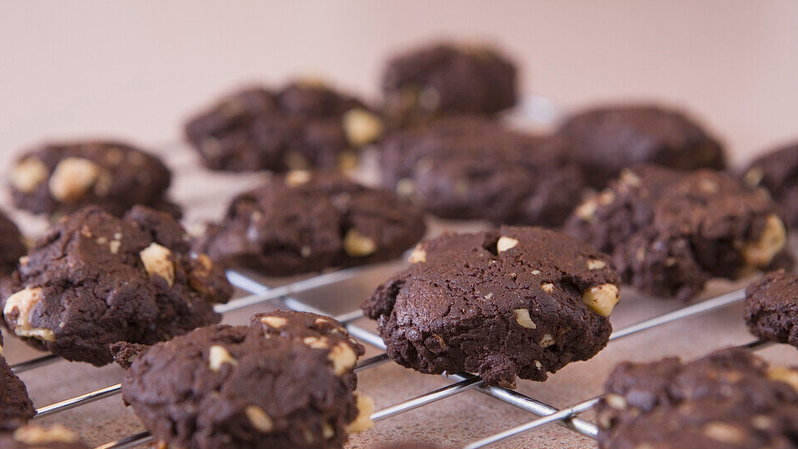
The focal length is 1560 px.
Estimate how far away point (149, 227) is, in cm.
39.5
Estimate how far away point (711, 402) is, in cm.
30.5
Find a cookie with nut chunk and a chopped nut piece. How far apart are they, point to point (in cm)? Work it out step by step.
Cookie with nut chunk: at (249, 389), depth ≈ 31.7 cm
Chopped nut piece: at (44, 434), depth ≈ 30.7 cm
Difference in the image plane ≈ 4.0 cm
Depth difference = 31.7 - 30.7 = 1.0 cm
Distance = √(difference in the image plane² + depth difference²) = √(4.0² + 1.0²) = 4.1 cm
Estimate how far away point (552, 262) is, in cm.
36.8
